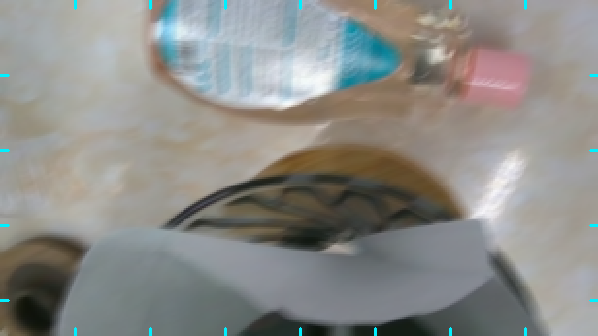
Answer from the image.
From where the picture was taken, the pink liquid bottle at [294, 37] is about 24 cm away.
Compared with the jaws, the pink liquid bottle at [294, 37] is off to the left.
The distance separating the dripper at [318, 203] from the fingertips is 5 cm.
